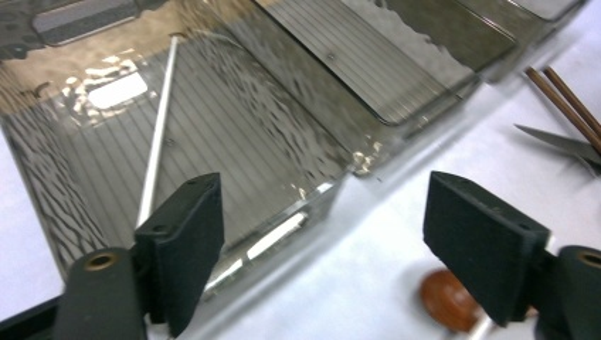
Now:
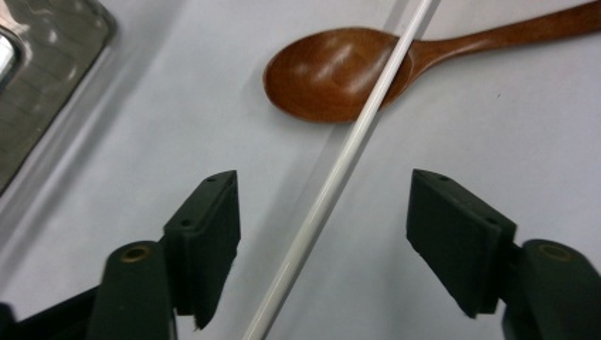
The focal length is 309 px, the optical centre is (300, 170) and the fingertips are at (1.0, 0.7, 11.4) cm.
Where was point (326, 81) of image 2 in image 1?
[457, 304]
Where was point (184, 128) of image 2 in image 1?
[350, 290]
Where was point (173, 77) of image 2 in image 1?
[352, 254]
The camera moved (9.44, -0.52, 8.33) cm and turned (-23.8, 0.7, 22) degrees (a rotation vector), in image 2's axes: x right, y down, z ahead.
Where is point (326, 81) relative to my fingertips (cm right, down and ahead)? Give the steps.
In image 1: (457, 304)
Lens distortion: small
Without the rotation = (457, 304) rotated by (23.8, -0.7, -22) degrees = (458, 108)
Shift in x = 458 - 326 = 132 px
Pixels from centre = 458 - 300 = 158 px
Depth = (focal length * move right - pixels from centre * move ahead) / shift = (309 * 9.44 - 158 * 8.33) / 132 = (2916.96 - 1316.14) / 132 = 1600.82 / 132 = 12.1 cm
Right of the camera = (x - centre x) * depth / focal length = (326 - 300) * 12.1 / 309 = 1.0 cm
Down from the camera = (y - centre y) * depth / focal length = (81 - 170) * 12.1 / 309 = -3.5 cm
From the fingertips = (right, down, depth) - fingertips = (1.0, -3.5, 12.1) - (1.0, 0.7, 11.4) = (0.0, -4.2, 0.7) cm
If I closed now, would that point be between the fingertips? no
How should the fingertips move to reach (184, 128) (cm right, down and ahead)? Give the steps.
In image 1: (350, 290)
Lens distortion: small
Without the rotation = (350, 290) rotated by (23.8, -0.7, -22) degrees = (359, 134)
Shift in x = 359 - 184 = 175 px
Pixels from centre = 359 - 300 = 59 px
Depth = (focal length * move right - pixels from centre * move ahead) / shift = (309 * 9.44 - 59 * 8.33) / 175 = (2916.96 - 491.47) / 175 = 2425.49 / 175 = 13.9 cm
Right of the camera = (x - centre x) * depth / focal length = (184 - 300) * 13.9 / 309 = -5.2 cm
Down from the camera = (y - centre y) * depth / focal length = (128 - 170) * 13.9 / 309 = -1.9 cm
From the fingertips = (right, down, depth) - fingertips = (-5.2, -1.9, 13.9) - (1.0, 0.7, 11.4) = (-6.2, -2.6, 2.5) cm
If I closed now, would that point be between the fingertips? no
